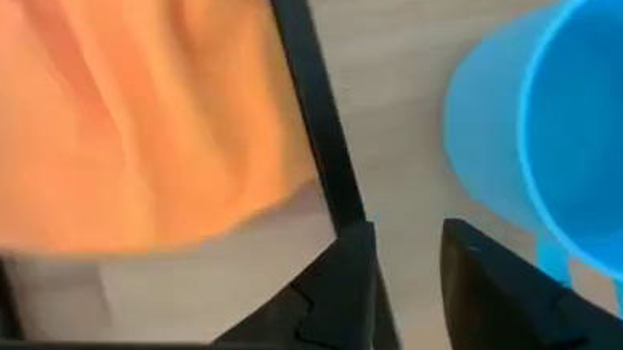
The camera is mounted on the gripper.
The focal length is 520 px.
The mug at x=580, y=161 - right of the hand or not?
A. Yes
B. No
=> A
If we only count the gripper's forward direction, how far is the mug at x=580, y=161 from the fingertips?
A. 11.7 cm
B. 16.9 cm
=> A
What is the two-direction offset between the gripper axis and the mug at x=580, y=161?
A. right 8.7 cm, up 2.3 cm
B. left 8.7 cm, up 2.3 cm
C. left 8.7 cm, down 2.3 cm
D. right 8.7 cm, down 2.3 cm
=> D
